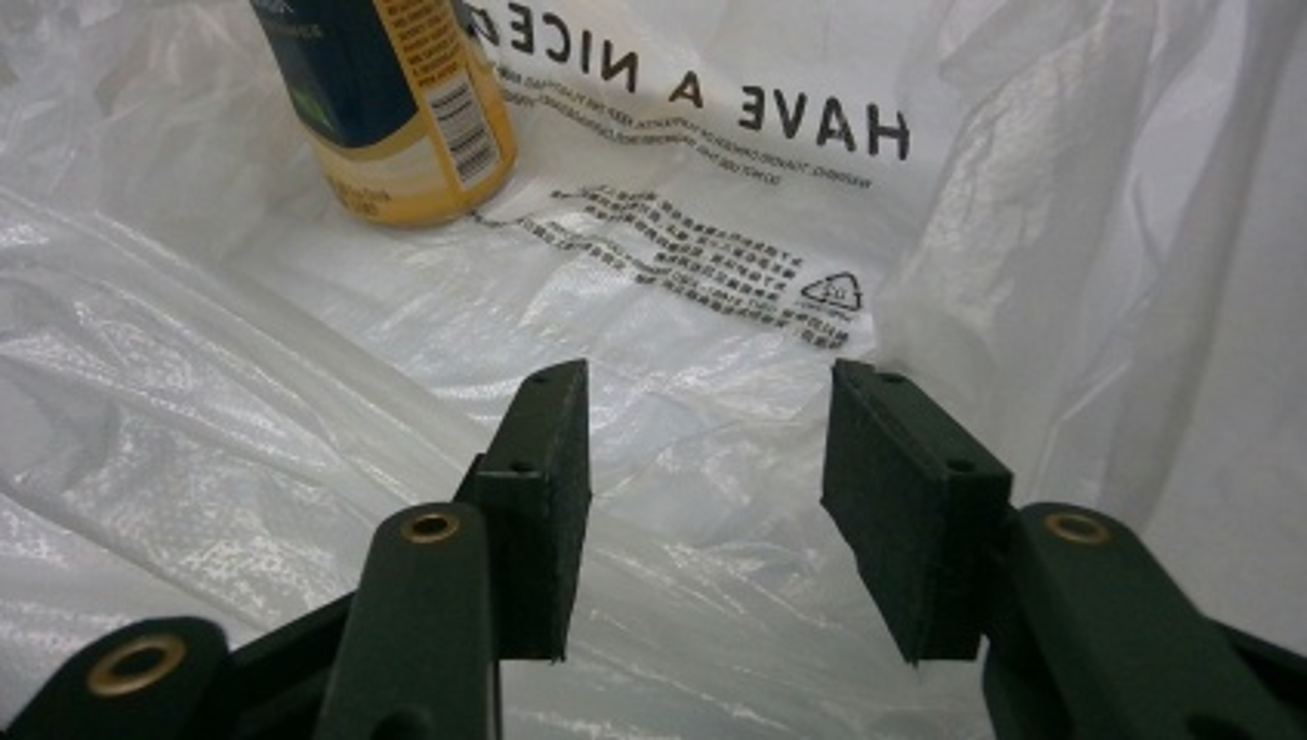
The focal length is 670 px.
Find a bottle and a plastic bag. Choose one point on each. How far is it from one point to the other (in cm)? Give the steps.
Bottle: at (393, 84), depth ≈ 17.7 cm
Plastic bag: at (747, 143), depth ≈ 21.0 cm
Gap across the image ≈ 9.9 cm
Depth gap = 21.0 − 17.7 = 3.3 cm
Distance = √(gap across the image² + depth gap²) = √(9.9² + 3.3²) = 10.4 cm
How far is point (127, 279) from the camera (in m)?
0.203
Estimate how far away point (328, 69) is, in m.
0.171
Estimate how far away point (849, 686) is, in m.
0.101
